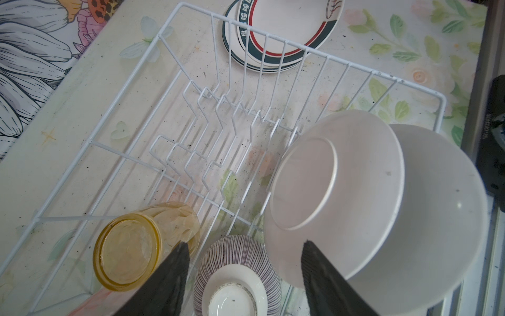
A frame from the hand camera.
Q1. From fingertips to the white plate seen at 334,204, what's the distance? Write numbers in words.
A1. eight centimetres

Q2. my fingertips and the dish rack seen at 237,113: how far apart? Write numbers in words.
A2. twenty-five centimetres

